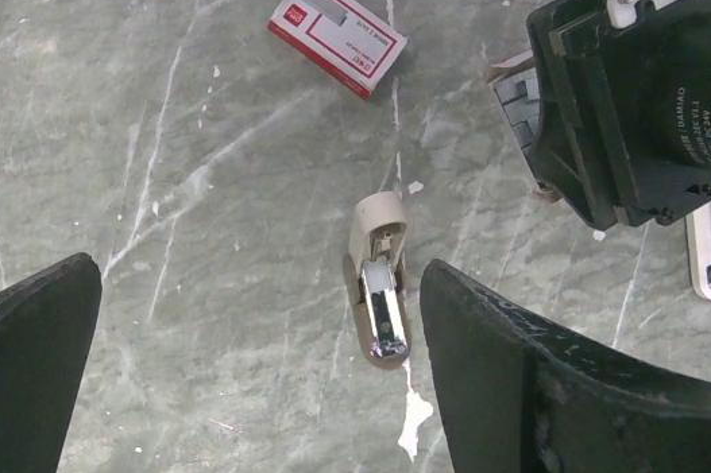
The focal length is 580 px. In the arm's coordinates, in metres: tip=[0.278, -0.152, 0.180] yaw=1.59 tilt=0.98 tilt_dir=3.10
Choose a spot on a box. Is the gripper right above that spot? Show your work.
Box: pixel (320, 20)
Spot straight below the gripper: (241, 260)
Error right in the image ~ 0.039 m
Error up in the image ~ 0.129 m
Image right, in the arm's axes = (cos(yaw), sin(yaw)) = (cos(1.59), sin(1.59)) = (-0.019, 1.000)
Image up, in the arm's axes = (-sin(yaw), cos(yaw)) = (-1.000, -0.019)
Move = error right * image right + error up * image up = 0.039 * (-0.019, 1.000) + 0.129 * (-1.000, -0.019) = (-0.130, 0.037) m
New position = tip + move = (0.278, -0.152) + (-0.130, 0.037) = (0.148, -0.115) m
Distance to move = sqrt((-0.130)**2 + 0.037**2) = 0.135 m
Lined up (within 0.02 m)? 0.135 >= 0.02, so no
